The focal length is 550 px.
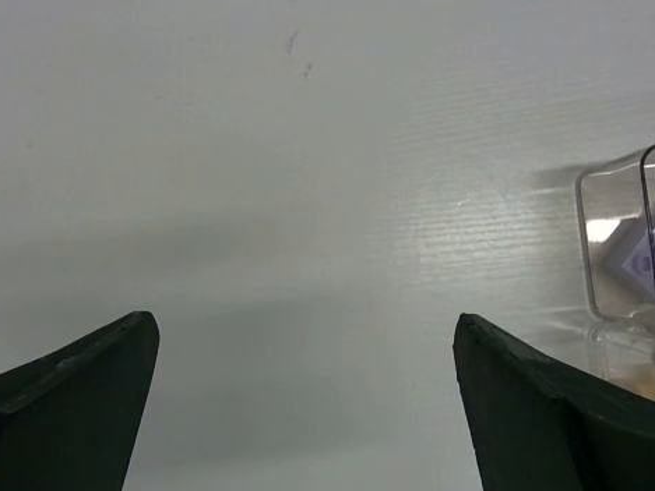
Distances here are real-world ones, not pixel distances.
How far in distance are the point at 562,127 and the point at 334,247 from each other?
0.127 metres

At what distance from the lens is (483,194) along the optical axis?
0.271 m

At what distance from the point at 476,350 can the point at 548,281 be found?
16.1 centimetres

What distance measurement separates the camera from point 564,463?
0.264 ft

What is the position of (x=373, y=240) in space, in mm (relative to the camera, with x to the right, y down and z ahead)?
(23, -2, 273)

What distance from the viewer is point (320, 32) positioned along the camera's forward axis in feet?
0.904

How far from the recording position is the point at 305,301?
0.273 meters

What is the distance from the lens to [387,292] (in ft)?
0.892

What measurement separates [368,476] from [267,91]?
20.0 centimetres

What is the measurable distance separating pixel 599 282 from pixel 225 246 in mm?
187

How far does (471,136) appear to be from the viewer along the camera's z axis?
27.2 cm

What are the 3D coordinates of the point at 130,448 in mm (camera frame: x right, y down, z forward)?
(-48, 50, 130)

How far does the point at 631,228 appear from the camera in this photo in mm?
264

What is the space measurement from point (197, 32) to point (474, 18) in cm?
13.8

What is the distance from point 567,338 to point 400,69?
0.516 feet

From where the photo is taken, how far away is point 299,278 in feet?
0.897

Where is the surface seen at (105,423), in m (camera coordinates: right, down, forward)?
(-0.048, 0.038, 0.115)

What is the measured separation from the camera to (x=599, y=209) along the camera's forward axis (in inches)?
10.58
